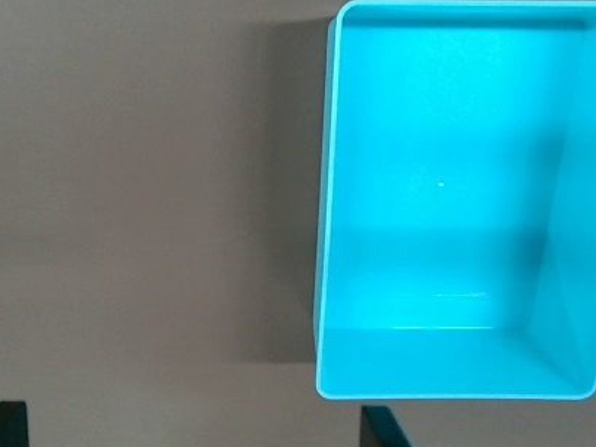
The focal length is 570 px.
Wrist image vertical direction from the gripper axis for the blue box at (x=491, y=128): Up.
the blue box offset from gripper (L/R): 240mm right.
